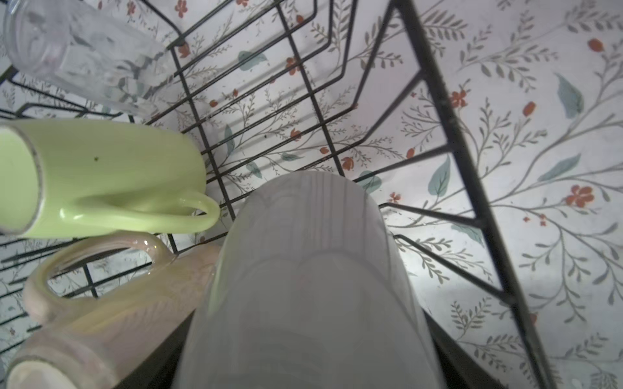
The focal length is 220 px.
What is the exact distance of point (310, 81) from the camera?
19.9 centimetres

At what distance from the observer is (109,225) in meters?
0.12

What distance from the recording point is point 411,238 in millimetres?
188

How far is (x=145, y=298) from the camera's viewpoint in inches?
5.34

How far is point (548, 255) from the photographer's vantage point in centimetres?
16.4

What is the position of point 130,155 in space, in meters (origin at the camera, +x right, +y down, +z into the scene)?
(-0.116, -0.021, 0.141)

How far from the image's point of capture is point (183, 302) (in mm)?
141

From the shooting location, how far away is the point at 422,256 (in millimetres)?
187

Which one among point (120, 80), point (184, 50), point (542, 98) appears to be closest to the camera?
point (542, 98)

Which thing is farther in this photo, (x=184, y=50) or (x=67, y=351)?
(x=184, y=50)

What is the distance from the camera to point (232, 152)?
0.743 feet

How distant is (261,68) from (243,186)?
11.1 centimetres

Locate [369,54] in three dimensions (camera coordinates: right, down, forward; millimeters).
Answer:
(51, -108, 185)

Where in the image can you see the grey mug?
[303, 286]

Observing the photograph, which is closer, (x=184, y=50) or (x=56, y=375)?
(x=56, y=375)

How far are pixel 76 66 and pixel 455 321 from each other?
0.34 metres

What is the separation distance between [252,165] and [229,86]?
0.259ft

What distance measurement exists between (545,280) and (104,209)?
0.999 feet
